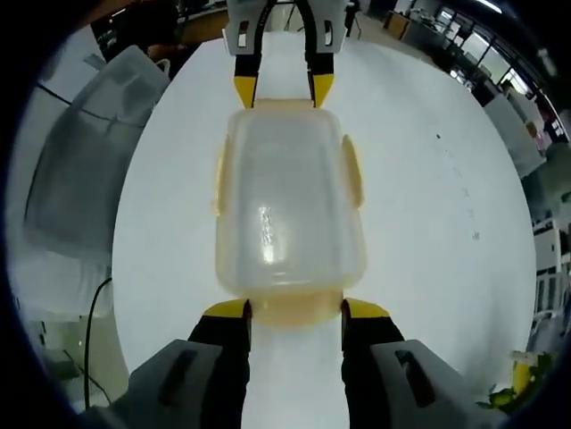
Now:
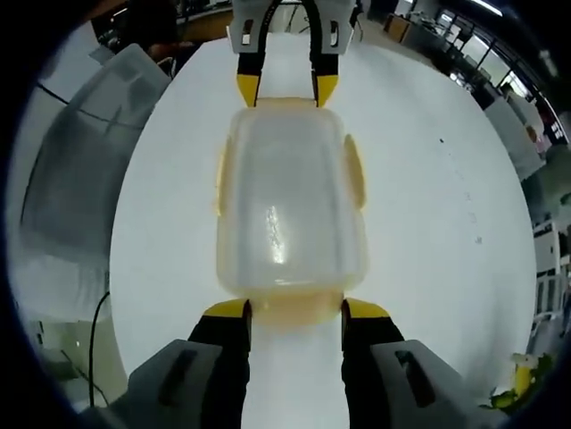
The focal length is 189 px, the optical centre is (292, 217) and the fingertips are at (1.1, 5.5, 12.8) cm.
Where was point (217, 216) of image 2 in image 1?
[216, 216]
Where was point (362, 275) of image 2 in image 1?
[360, 274]
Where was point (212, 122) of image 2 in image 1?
[211, 123]
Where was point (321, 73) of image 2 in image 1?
[317, 73]
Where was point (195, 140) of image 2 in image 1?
[195, 140]
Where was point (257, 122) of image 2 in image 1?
[254, 123]
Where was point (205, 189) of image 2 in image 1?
[204, 189]
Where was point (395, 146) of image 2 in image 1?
[392, 143]
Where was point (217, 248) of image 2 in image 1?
[216, 245]
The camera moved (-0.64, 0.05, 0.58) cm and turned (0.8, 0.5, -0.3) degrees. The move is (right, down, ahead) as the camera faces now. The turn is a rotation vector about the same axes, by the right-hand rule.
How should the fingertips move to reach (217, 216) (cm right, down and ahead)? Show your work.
Same point in image 1: (216, 216)
Lens distortion: small
Without the rotation = (216, 216) rotated by (-0.8, -0.5, 0.3) degrees = (214, 218)
Shift in x = 214 − 217 = -3 px, too small to triangulate
Estimated depth ≈ 20.1 cm
Right of the camera ≈ -8.5 cm
Down from the camera ≈ -0.1 cm
Offset = (right, down, depth) − fingertips = (-8.5, -0.1, 20.1) − (1.1, 5.5, 12.8) = (-9.6, -5.6, 7.3) cm
Between the fingers? no
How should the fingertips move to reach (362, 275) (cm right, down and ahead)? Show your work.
Same point in image 1: (360, 274)
Lens distortion: small
Without the rotation = (360, 274) rotated by (-0.8, -0.5, 0.3) degrees = (358, 277)
Shift in x = 358 − 362 = -4 px, too small to triangulate
Estimated depth ≈ 19.1 cm
Right of the camera ≈ 7.7 cm
Down from the camera ≈ 6.4 cm
Offset = (right, down, depth) − fingertips = (7.7, 6.4, 19.1) − (1.1, 5.5, 12.8) = (6.6, 0.9, 6.3) cm
Between the fingers? no
